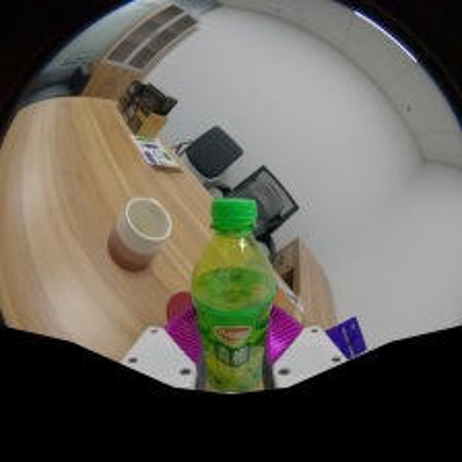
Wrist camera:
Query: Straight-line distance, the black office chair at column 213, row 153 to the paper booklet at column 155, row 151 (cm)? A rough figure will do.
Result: 90 cm
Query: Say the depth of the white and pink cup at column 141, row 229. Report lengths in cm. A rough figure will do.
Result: It's roughly 27 cm from the lens.
